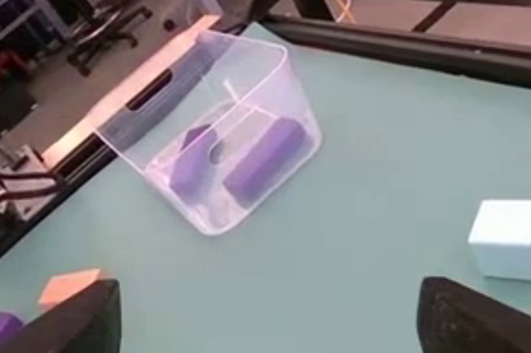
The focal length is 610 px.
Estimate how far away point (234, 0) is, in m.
3.216
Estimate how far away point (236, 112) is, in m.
0.418
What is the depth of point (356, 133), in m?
0.460
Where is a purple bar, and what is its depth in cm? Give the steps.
Position in the image: (253, 176)
Endpoints: (234, 197), (298, 124)
Size in pixels = sqrt((298 - 234)^2 + (197 - 124)^2) = 97 px
True size ≈ 7.2 cm
Distance = focal length * true size / size in pixels = 610 * 7.2 / 97 = 45.3 cm
